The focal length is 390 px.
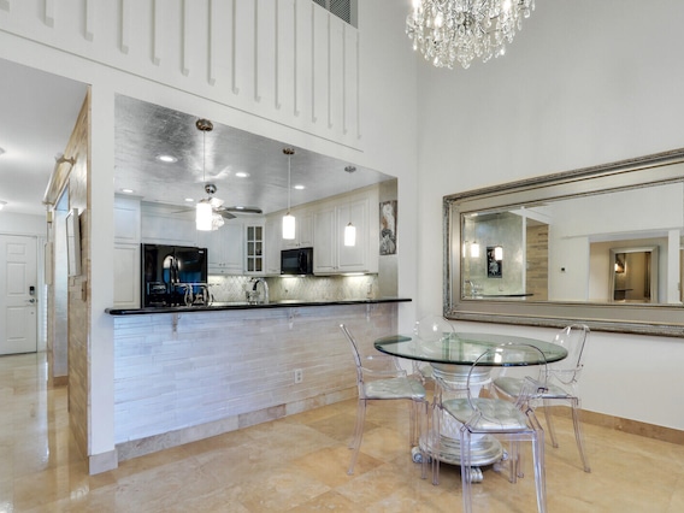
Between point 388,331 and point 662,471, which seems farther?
point 388,331

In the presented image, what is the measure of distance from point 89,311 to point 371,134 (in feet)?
10.1

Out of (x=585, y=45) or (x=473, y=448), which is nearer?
(x=473, y=448)

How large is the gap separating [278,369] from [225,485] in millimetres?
1230

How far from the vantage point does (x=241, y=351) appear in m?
3.22

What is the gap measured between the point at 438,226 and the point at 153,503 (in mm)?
3639

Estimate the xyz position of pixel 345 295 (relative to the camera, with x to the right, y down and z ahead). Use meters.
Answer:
(0.05, 0.56, 5.55)

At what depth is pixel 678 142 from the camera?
2872 millimetres

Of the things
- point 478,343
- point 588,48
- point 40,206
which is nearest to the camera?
point 478,343

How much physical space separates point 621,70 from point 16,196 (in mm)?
7504

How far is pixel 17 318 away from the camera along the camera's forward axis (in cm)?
678

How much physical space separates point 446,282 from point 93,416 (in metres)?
3.42

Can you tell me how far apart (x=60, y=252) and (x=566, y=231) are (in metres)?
5.28

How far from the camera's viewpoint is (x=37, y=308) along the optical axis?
7.01 metres

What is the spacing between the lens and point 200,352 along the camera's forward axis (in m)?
2.99

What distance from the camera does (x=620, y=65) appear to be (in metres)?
3.17

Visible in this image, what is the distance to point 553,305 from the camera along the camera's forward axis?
3.53 m

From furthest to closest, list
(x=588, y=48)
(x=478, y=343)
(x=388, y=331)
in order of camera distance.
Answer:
(x=388, y=331) > (x=588, y=48) > (x=478, y=343)

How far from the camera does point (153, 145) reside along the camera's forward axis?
3.47 metres

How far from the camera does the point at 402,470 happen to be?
2.44 metres

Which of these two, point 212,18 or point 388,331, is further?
point 388,331

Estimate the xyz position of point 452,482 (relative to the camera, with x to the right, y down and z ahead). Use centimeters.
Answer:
(66, 135, 231)

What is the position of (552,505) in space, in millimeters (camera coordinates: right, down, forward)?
(1130, 1335, 2065)
